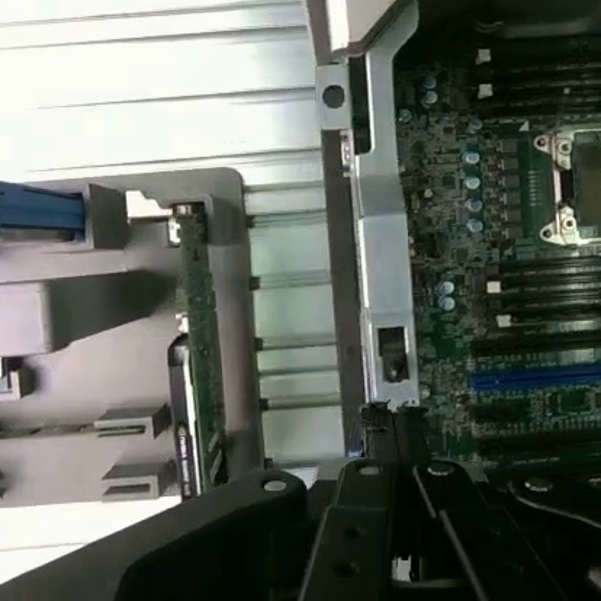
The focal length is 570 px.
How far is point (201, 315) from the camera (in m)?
0.303
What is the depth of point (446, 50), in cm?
34.4
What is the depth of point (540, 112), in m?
0.347
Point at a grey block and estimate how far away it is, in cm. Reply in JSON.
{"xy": [37, 317], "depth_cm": 22.1}
